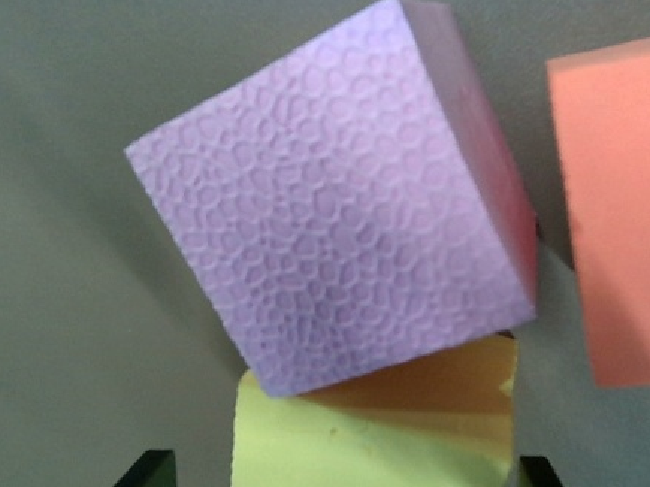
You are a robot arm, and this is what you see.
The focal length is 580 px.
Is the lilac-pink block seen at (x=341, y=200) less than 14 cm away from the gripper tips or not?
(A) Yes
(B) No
A
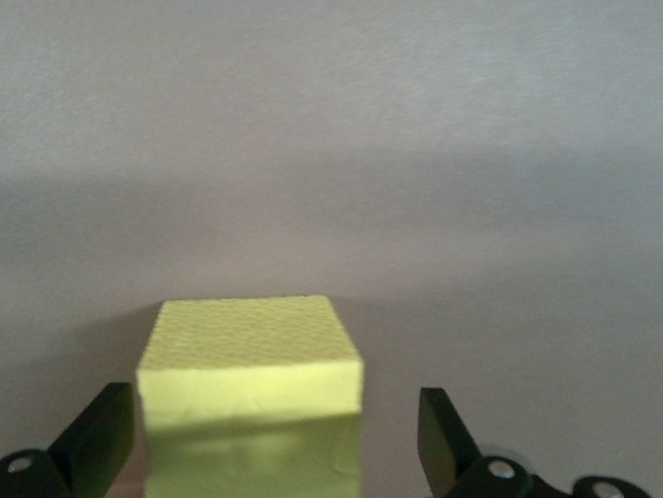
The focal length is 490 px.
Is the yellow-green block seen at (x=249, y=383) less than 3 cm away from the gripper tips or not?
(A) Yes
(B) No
B
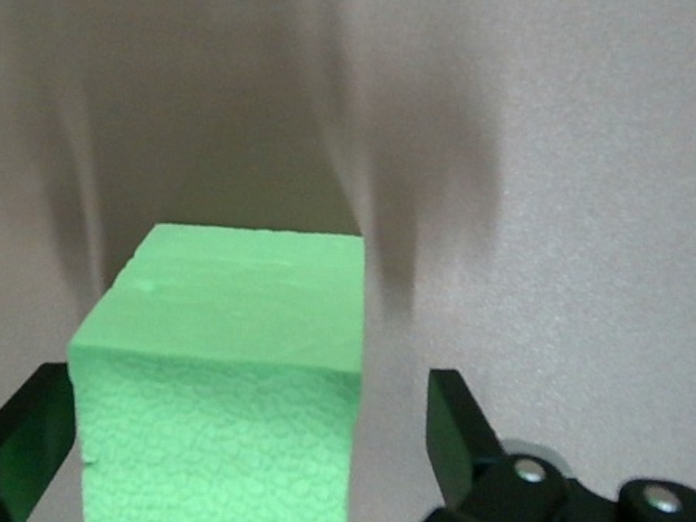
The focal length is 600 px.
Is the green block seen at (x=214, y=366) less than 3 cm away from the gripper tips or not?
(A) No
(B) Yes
A
